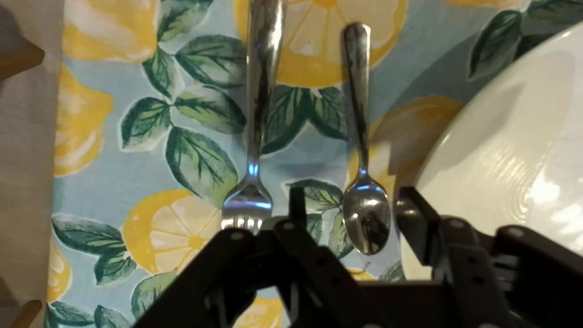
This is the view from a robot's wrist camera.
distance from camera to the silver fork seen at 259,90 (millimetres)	162
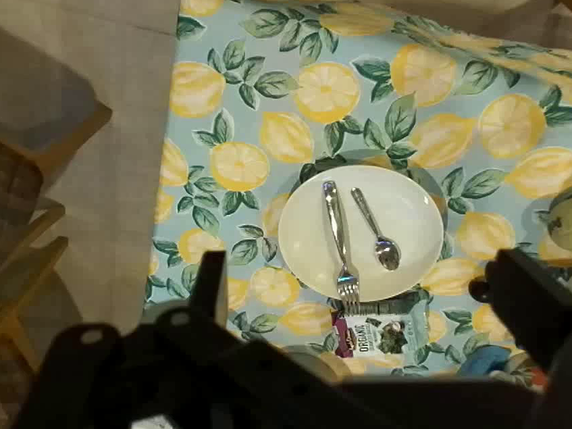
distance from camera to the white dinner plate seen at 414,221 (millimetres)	672
